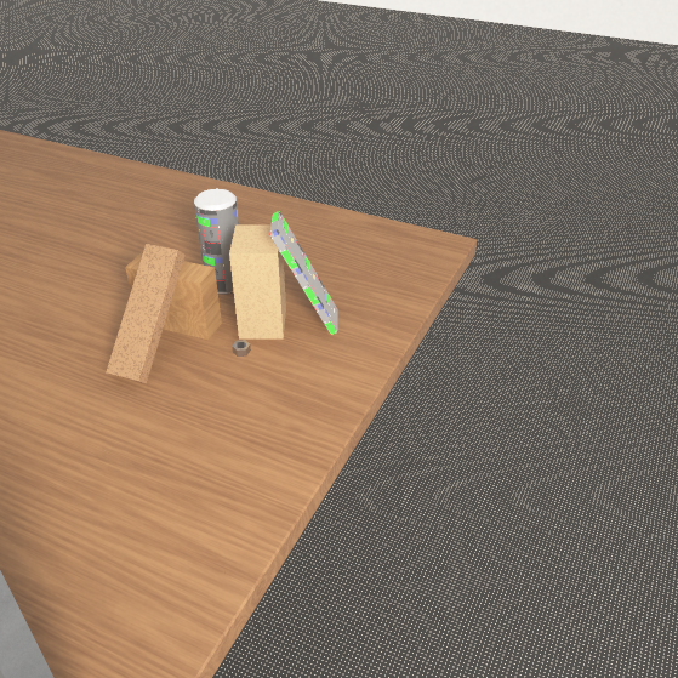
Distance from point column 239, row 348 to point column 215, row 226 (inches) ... 6.4
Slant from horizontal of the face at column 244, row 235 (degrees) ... 0
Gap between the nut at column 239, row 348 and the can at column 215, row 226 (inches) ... 4.4
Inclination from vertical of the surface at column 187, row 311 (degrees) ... 0
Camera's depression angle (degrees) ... 39
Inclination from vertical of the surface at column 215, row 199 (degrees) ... 89
